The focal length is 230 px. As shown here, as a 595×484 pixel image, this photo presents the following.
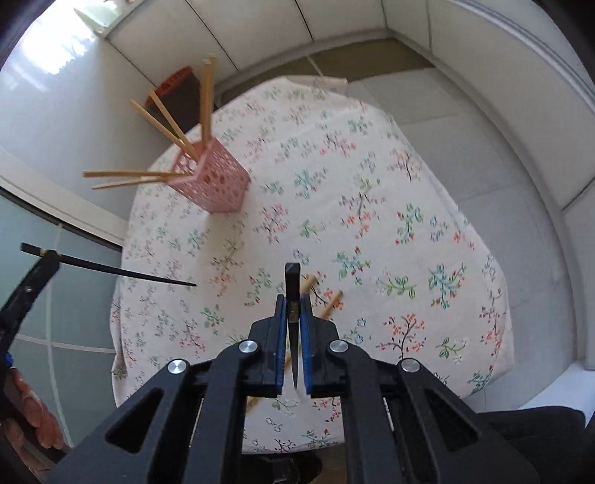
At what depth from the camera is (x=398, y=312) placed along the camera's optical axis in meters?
0.220

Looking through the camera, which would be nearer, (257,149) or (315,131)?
(315,131)

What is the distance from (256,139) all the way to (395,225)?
284mm

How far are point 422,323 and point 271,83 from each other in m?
0.518

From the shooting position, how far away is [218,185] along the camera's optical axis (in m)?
0.293

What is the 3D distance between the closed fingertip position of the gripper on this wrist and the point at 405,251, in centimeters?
16.8

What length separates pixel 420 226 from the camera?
238mm

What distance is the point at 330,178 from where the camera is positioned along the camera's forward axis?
0.301 metres

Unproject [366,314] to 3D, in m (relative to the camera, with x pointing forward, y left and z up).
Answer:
(0.233, -0.079, -0.075)

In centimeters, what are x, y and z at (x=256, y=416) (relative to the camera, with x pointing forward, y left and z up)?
(23.3, 4.8, -21.9)

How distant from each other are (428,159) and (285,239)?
0.505 m

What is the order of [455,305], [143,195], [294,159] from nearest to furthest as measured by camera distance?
[455,305], [294,159], [143,195]

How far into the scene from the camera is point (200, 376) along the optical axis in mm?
61

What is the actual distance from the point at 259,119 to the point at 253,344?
42.9 centimetres

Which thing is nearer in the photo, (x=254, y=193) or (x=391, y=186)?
(x=391, y=186)

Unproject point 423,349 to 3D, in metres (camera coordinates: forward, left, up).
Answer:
(0.197, -0.138, -0.109)

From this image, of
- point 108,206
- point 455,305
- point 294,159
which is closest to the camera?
point 455,305

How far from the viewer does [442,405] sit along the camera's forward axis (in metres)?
0.042

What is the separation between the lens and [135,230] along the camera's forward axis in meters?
0.449

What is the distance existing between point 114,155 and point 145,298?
0.592 m

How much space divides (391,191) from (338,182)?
0.073 metres

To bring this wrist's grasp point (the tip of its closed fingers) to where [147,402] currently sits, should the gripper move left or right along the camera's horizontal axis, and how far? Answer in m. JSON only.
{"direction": "left", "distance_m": 0.042}

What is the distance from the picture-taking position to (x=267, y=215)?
31.9 cm

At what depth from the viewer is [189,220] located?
0.377 meters

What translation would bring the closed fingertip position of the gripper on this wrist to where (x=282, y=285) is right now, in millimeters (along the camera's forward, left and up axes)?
(149, 14, -12)

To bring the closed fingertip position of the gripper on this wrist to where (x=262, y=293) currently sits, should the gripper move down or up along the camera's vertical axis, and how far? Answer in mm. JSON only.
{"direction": "down", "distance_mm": 24}
